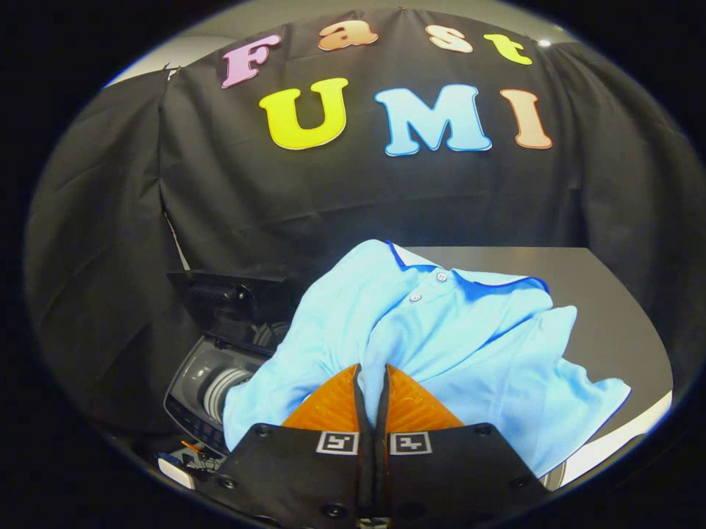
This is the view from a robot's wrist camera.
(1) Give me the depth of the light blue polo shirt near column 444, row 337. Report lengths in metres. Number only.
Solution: 0.159
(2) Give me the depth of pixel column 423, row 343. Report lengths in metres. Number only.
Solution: 0.158
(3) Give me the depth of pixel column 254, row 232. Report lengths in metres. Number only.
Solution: 0.885
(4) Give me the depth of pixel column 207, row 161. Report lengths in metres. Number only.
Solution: 0.722
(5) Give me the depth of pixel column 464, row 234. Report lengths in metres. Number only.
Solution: 0.796
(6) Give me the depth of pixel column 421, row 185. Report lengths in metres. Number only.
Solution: 0.751
